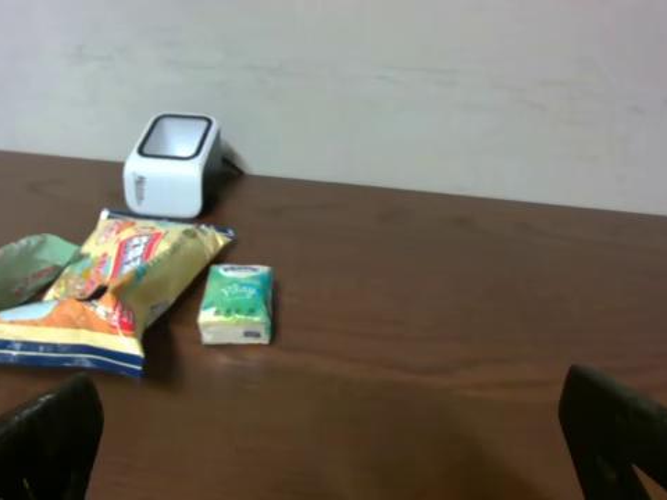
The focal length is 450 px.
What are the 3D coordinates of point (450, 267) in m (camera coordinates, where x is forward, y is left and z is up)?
(0.452, -0.117, -0.017)

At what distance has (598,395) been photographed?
8.3 centimetres

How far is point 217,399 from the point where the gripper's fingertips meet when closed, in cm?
22.8

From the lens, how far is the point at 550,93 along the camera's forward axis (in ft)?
1.721

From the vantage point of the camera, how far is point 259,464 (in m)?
0.262

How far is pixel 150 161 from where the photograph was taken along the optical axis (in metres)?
0.480

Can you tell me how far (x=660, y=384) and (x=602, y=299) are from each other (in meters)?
0.102

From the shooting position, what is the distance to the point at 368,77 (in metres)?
0.539

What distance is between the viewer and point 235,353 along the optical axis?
1.100 feet

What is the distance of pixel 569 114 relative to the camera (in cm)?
53.4

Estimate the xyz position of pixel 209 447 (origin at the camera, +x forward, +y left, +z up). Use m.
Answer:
(0.268, 0.075, -0.119)

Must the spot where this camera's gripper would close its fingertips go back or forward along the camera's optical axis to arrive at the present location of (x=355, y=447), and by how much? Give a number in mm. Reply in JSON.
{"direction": "forward", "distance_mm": 180}

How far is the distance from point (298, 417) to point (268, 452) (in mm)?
30

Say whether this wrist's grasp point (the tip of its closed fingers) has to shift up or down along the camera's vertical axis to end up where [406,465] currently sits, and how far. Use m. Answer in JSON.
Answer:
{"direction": "down", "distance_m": 0.093}

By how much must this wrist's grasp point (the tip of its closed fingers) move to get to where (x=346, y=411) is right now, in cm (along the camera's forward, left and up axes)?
(20.2, -1.1, -7.2)

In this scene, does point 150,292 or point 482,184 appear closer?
point 150,292

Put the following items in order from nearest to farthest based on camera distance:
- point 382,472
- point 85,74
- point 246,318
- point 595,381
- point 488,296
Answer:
point 595,381 → point 382,472 → point 246,318 → point 488,296 → point 85,74

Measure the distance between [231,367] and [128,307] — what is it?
83mm

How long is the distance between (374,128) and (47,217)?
0.396 meters

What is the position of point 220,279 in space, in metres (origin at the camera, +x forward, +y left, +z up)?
(0.356, 0.090, -0.024)

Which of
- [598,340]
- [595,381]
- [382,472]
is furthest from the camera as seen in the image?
[598,340]

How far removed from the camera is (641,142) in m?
0.541

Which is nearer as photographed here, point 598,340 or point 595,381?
point 595,381

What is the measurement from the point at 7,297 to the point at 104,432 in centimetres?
32.2

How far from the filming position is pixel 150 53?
0.556 m

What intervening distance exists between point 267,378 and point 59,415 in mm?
248
